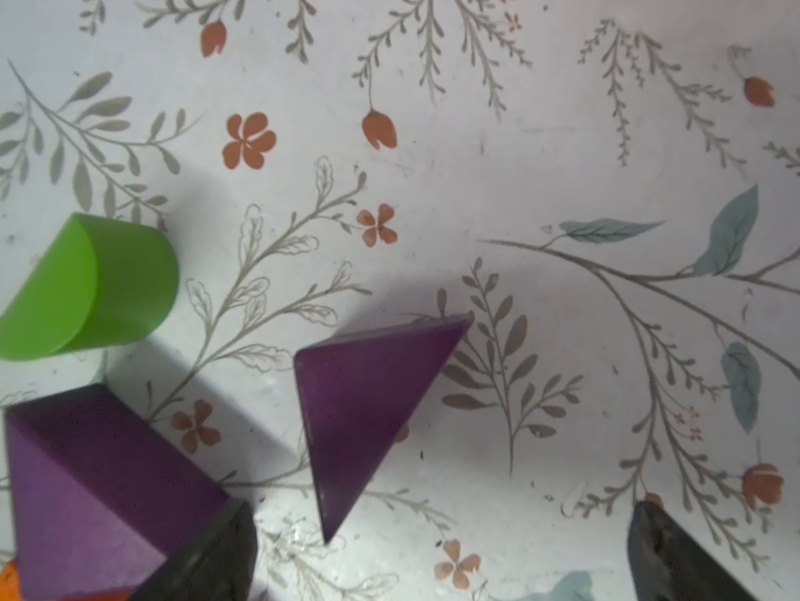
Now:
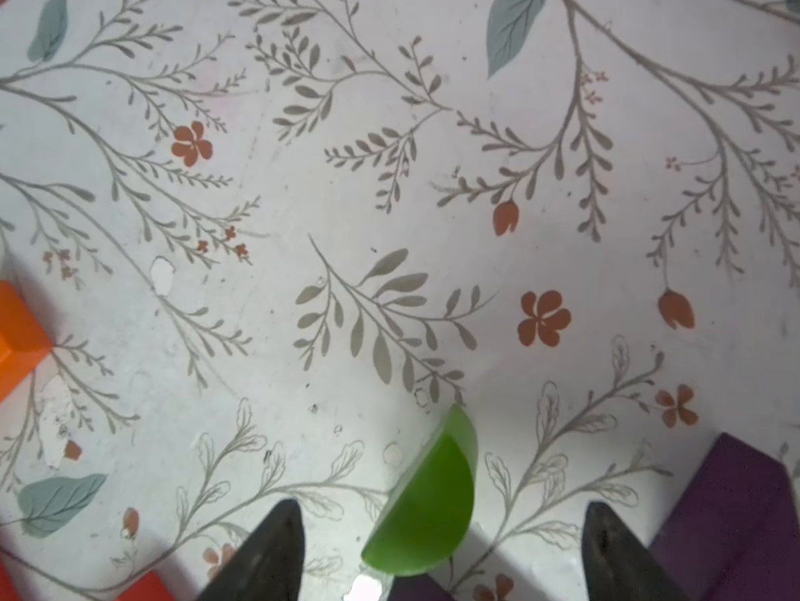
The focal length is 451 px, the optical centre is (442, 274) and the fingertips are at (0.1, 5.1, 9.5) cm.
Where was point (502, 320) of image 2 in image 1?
[207, 143]
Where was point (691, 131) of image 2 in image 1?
out of view
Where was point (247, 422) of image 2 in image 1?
out of view
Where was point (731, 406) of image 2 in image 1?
[429, 223]
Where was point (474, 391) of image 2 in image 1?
[176, 216]
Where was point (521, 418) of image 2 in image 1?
[224, 242]
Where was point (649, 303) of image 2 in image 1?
[354, 123]
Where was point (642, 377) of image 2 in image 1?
[344, 198]
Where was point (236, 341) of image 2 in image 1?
out of view
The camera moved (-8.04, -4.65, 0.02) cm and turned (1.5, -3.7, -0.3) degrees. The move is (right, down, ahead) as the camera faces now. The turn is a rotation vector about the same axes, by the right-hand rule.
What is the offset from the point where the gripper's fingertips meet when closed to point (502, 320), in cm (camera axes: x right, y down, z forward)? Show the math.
Same point in image 1: (207, 143)
Lens distortion: small
With the camera's turn undone = (207, 143) rotated by (-1.5, 3.7, 0.3) degrees = (245, 158)
Shift in x = 245 - 502 = -257 px
Pixels from centre = 245 - 442 = -197 px
Depth = (focal length * move right - pixels from centre * move ahead) / shift = (451 * (-8.04) - (-197) * 0.02) / (-257) = (-3626.04 - (-3.94)) / (-257) = -3622.1 / (-257) = 14.1 cm
Right of the camera = (x - centre x) * depth / focal length = (502 - 442) * 14.1 / 451 = 1.9 cm
Down from the camera = (y - centre y) * depth / focal length = (320 - 274) * 14.1 / 451 = 1.4 cm
From the fingertips = (right, down, depth) - fingertips = (1.9, 1.4, 14.1) - (0.1, 5.1, 9.5) = (1.8, -3.7, 4.6) cm
Between the fingers? no
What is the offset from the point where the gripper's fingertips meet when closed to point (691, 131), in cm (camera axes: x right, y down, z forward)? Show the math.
Same point in image 1: out of view, so can't triangulate
Depth by eye ≈ 13.9 cm
Right of the camera ≈ 7.7 cm
Down from the camera ≈ -4.1 cm
From the fingertips = (right, down, depth) - fingertips = (7.7, -4.1, 13.9) - (0.1, 5.1, 9.5) = (7.6, -9.2, 4.4) cm
Between the fingers? no
